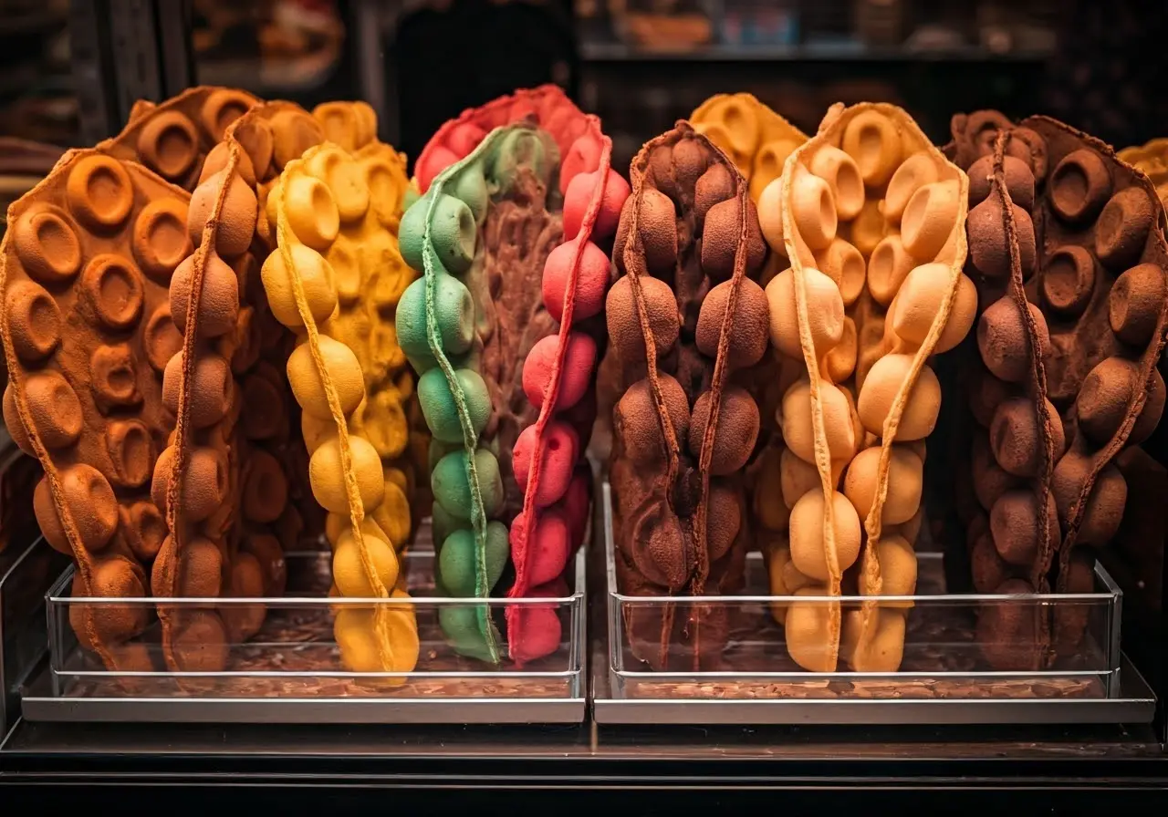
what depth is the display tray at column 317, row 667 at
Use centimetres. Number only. 66.5
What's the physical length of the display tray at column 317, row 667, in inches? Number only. 7.7
